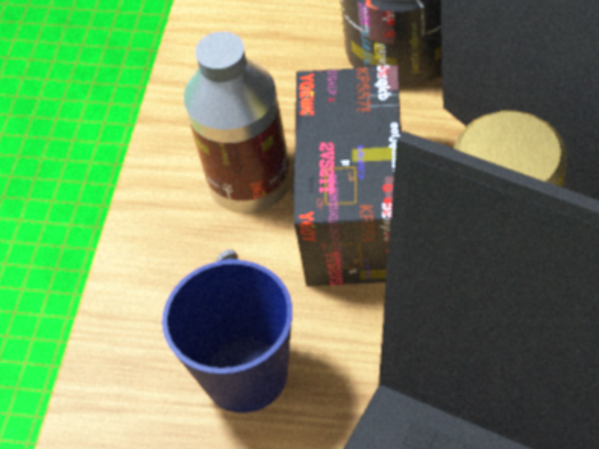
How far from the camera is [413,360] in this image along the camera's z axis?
72.6 centimetres

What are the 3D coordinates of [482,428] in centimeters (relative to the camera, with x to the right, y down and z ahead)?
(11.0, 12.3, 73.5)

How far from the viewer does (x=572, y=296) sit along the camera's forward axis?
0.627m

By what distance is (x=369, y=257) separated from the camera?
0.788m

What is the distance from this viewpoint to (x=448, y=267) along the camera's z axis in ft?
2.167

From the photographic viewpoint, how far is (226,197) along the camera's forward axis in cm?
84.7

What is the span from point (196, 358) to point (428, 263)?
179 millimetres

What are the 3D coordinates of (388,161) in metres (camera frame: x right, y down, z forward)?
(0.056, -0.039, 0.778)

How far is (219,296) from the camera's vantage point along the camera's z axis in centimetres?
76.4

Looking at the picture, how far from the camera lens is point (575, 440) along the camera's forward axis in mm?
698

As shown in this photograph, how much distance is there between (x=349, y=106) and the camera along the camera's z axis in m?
0.806

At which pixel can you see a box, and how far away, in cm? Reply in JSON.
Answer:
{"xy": [344, 172], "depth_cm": 77.6}
